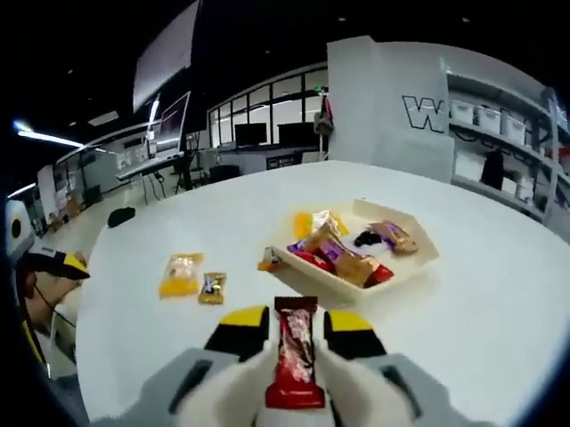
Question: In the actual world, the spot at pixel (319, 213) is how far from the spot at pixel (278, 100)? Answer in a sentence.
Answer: In the real scene, the spot at pixel (319, 213) and the spot at pixel (278, 100) are separated by 167.6 in, point to point.

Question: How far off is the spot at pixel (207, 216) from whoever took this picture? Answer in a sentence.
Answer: The z-distance from the camera to the spot at pixel (207, 216) is 13.9 in.

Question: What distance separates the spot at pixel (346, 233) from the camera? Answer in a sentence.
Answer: Measured from the camera, the spot at pixel (346, 233) is 10.2 in away.

